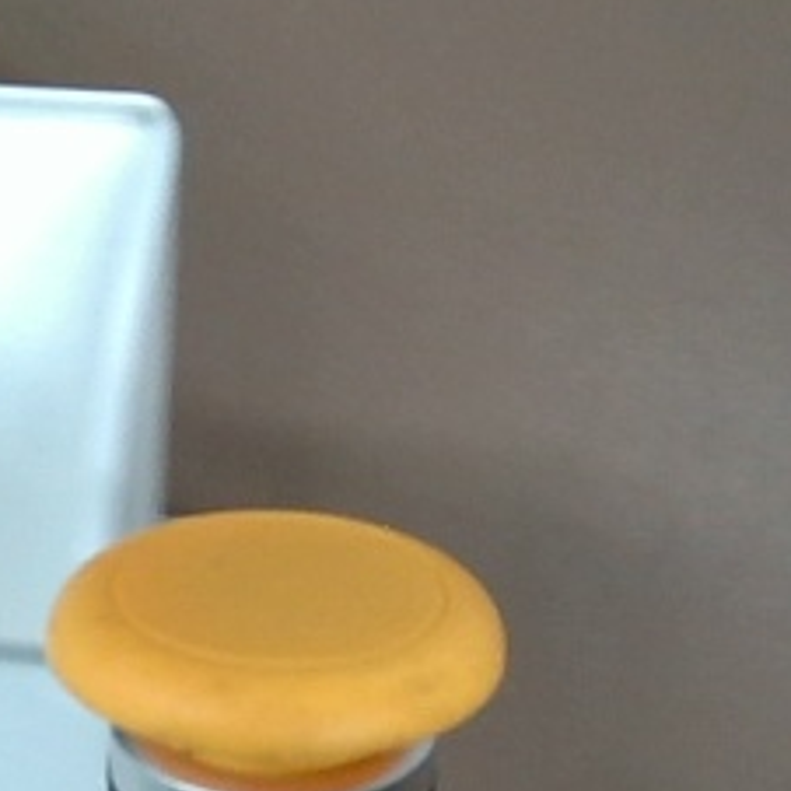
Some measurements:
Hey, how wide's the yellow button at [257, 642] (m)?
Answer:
Just about 0.038 meters.
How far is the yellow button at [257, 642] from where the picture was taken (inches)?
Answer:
It's about 4.4 inches away.
